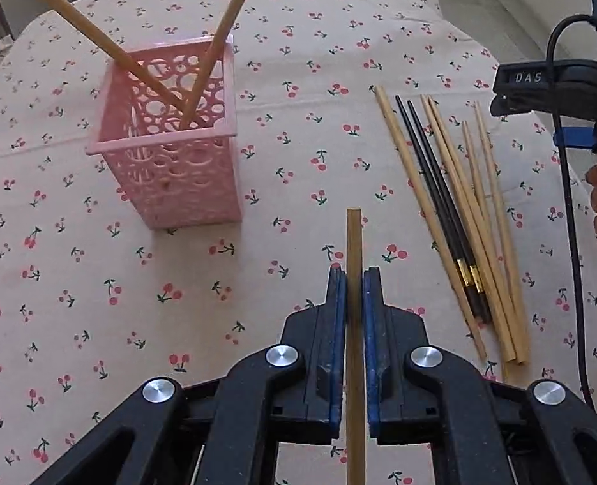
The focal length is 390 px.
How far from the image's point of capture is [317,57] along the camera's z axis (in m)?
0.33

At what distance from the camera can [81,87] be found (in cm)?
31.1

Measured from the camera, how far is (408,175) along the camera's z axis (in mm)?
289

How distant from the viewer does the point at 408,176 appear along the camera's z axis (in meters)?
0.29

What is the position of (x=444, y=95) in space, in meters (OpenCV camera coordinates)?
(0.134, -0.136, 0.330)

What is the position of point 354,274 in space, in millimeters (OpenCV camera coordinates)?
(18, 10, 125)

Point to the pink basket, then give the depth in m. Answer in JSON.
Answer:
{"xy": [172, 150], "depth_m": 0.184}

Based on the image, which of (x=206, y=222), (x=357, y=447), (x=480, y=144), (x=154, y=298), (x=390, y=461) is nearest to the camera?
(x=357, y=447)

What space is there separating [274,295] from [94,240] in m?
0.14

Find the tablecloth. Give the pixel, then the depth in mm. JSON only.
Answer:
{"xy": [38, 278], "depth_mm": 243}

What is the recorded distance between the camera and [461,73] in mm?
346

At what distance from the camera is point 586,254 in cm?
26.4

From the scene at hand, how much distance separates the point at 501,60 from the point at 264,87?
0.71 metres

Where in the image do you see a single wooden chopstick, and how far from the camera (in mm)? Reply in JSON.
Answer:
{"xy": [354, 253], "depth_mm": 130}

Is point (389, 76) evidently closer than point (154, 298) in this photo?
No

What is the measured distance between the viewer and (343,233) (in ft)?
0.88

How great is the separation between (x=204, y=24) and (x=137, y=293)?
27.0 cm

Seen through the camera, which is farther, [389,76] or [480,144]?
[389,76]

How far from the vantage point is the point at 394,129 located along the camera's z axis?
0.996ft

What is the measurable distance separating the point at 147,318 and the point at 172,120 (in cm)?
13.5
